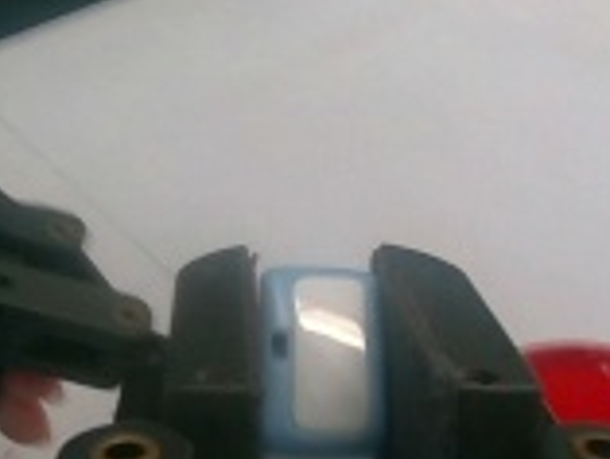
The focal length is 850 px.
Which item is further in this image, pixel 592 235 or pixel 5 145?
pixel 5 145

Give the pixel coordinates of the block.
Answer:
(312, 371)

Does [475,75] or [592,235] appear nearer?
[592,235]

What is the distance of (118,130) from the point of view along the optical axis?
37.8 cm

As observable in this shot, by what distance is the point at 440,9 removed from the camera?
0.445 metres

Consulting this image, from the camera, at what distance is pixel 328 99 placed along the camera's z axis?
0.383 meters

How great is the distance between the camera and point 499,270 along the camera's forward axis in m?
0.281

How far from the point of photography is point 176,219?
32.0cm

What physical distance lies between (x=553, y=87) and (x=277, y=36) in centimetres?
14.3

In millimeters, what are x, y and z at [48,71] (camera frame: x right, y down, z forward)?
(-133, -81, 433)

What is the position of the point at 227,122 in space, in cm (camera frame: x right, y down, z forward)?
(-3.5, -4.7, 37.5)

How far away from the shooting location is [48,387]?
161 mm

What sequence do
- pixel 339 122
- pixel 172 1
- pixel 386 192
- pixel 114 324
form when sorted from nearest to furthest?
pixel 114 324 < pixel 386 192 < pixel 339 122 < pixel 172 1

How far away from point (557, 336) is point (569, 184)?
80 millimetres

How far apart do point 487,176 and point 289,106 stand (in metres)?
0.101

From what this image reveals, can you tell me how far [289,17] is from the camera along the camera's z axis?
455 millimetres

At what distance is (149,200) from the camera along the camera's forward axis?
0.331 meters

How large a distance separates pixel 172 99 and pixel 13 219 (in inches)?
9.78
